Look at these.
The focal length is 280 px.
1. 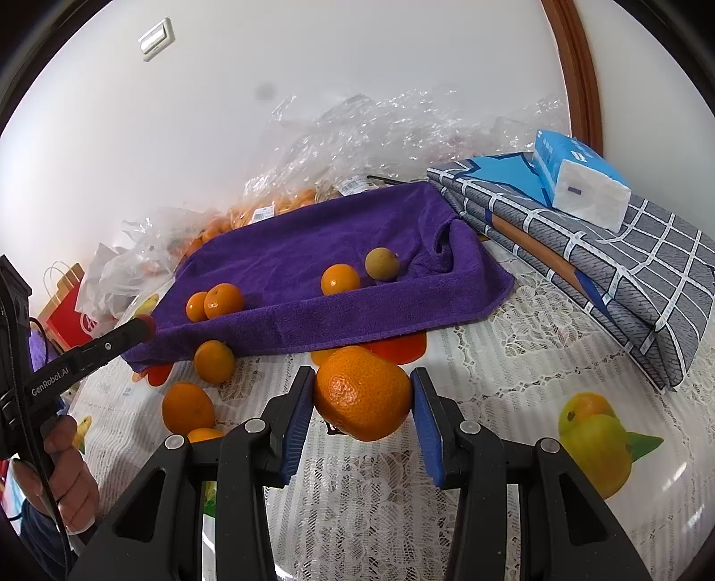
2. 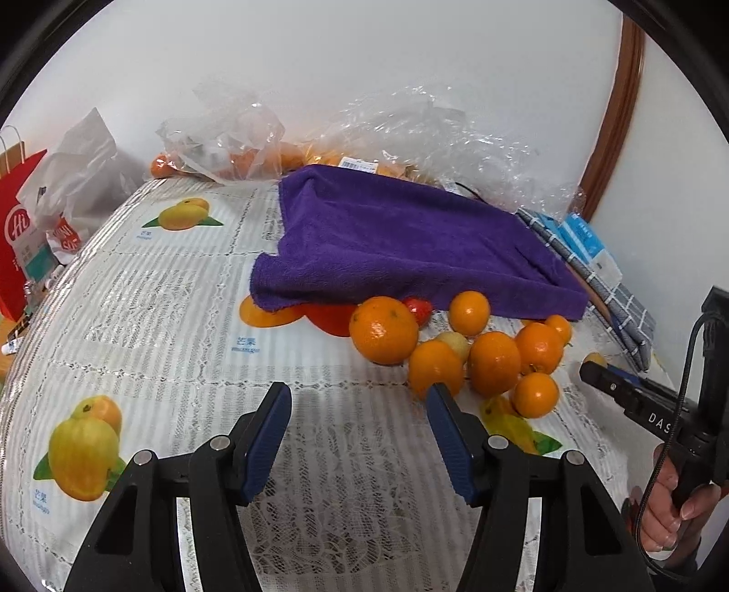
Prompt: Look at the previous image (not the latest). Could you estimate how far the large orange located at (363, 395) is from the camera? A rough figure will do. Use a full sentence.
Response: Measured from the camera, the large orange located at (363, 395) is 10 cm away.

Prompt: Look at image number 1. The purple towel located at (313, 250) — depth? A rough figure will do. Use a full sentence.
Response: The estimated depth of the purple towel located at (313, 250) from the camera is 32 cm.

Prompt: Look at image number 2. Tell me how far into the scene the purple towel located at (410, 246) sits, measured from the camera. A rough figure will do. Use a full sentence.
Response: The purple towel located at (410, 246) appears at a camera distance of 28 cm.

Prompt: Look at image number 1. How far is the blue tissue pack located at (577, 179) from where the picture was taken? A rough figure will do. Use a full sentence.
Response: The blue tissue pack located at (577, 179) appears at a camera distance of 18 cm.

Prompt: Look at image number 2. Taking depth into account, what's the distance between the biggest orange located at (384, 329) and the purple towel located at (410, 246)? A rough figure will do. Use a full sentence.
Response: The direct distance between the biggest orange located at (384, 329) and the purple towel located at (410, 246) works out to 15 cm.

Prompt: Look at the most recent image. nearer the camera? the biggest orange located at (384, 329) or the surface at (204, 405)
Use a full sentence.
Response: From the camera's viewpoint, the closer of the biggest orange located at (384, 329) and the surface at (204, 405) is the surface at (204, 405).

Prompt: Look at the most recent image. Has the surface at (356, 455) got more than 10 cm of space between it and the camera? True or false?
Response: True.

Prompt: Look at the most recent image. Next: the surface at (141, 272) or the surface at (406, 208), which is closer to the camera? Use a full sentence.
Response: Between the surface at (141, 272) and the surface at (406, 208), the one more in the foreground is the surface at (141, 272).

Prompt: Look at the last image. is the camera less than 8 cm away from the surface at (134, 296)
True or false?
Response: False.

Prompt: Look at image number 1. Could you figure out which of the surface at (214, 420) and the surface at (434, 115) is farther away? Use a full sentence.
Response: For the surface at (214, 420) versus the surface at (434, 115), the deeper object is the surface at (434, 115).

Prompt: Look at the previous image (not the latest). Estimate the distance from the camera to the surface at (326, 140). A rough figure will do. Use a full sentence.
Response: The camera depth at the surface at (326, 140) is 41 cm.

